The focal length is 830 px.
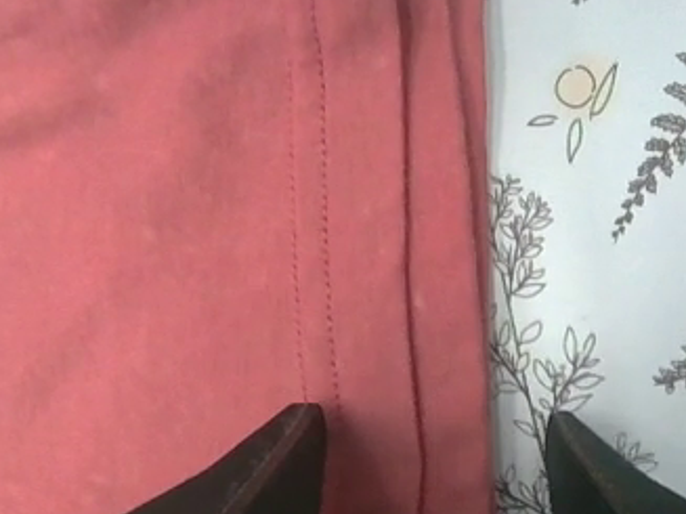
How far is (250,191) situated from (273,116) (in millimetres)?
15

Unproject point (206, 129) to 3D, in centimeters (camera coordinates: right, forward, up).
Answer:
(-2.5, 15.9, 2.4)

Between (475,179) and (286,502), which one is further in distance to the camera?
(475,179)

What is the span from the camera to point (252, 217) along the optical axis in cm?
15.7

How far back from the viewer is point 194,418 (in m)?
0.159

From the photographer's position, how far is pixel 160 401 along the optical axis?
0.160 m

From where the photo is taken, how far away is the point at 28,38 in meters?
0.168

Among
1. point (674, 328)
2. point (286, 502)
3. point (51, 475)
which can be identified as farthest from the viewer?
point (51, 475)

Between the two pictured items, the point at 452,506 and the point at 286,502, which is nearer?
the point at 286,502

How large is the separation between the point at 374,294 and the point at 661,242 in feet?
0.174

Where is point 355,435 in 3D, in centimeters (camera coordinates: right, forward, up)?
(0.2, 15.1, -3.3)

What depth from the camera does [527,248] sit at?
150 mm

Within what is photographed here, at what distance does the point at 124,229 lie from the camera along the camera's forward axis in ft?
0.531

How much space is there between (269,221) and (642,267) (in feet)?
0.227

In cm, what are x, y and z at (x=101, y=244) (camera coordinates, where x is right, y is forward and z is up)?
(-4.5, 16.3, 0.2)

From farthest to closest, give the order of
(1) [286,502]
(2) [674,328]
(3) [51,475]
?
(3) [51,475] > (2) [674,328] > (1) [286,502]

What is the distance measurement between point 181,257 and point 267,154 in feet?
0.083

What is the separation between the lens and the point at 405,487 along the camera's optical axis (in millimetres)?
149

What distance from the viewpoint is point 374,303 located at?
0.151 m

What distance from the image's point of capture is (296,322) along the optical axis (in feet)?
0.507
